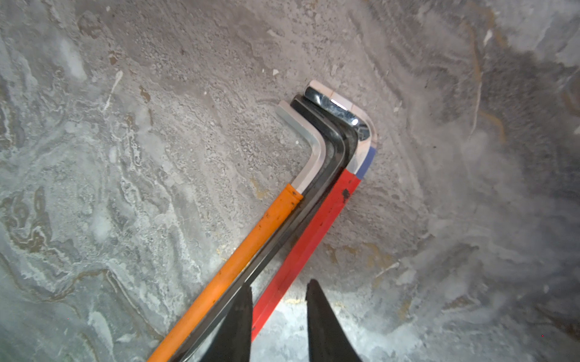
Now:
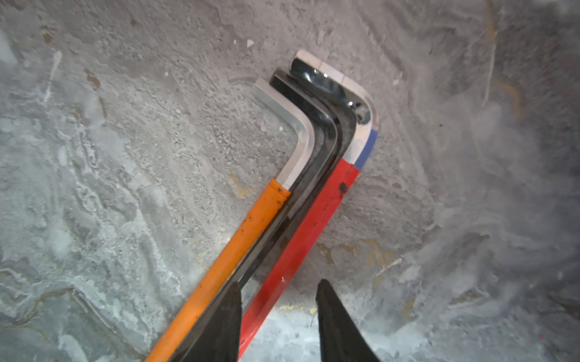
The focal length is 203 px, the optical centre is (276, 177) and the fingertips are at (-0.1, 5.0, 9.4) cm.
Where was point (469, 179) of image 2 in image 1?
[460, 195]
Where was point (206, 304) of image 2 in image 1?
[222, 291]
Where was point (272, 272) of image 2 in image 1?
[282, 268]
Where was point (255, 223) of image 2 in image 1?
[271, 221]
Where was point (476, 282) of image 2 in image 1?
[467, 289]
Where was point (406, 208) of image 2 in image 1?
[403, 217]
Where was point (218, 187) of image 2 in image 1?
[241, 189]
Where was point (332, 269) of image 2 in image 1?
[336, 268]
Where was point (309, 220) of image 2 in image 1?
[317, 221]
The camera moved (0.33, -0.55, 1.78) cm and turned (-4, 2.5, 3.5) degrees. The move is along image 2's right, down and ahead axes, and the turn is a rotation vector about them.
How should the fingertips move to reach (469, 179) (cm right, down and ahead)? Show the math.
In image 1: (460, 195)
Lens distortion: small
With the camera's turn undone = (460, 195) rotated by (4, -2.5, -3.5) degrees = (444, 170)
Disparity in x = 444 - 469 = -25 px
Pixels from centre = 444 - 276 = 168 px
Depth = (focal length × move right - pixels from centre × move ahead) / disparity = (203 × 0.33 - 168 × 1.78) / (-25) = (66.99 - 299.04) / (-25) = -232.05 / (-25) = 9.3 cm
Right of the camera = (x - centre x) × depth / focal length = (469 - 276) × 9.3 / 203 = 8.8 cm
Down from the camera = (y - centre y) × depth / focal length = (179 - 177) × 9.3 / 203 = 0.1 cm
Offset = (right, down, depth) - fingertips = (8.8, 0.1, 9.3) - (-0.1, 5.0, 9.4) = (8.9, -4.9, -0.1) cm
Between the fingers? no
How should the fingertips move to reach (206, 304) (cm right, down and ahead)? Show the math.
In image 1: (222, 291)
Lens distortion: small
With the camera's turn undone = (222, 291) rotated by (4, -2.5, -3.5) degrees = (221, 277)
Disparity in y = 277 - 304 = -27 px
Pixels from centre = 277 - 177 = 100 px
Depth = (focal length × move down - pixels from centre × move ahead) / disparity = (203 × (-0.55) - 100 × 1.78) / (-27) = (-111.65 - 178) / (-27) = -289.65 / (-27) = 10.7 cm
Right of the camera ≈ -3.6 cm
Down from the camera ≈ 6.3 cm
Offset = (right, down, depth) - fingertips = (-3.6, 6.3, 10.7) - (-0.1, 5.0, 9.4) = (-3.5, 1.3, 1.3) cm
Between the fingers? maybe
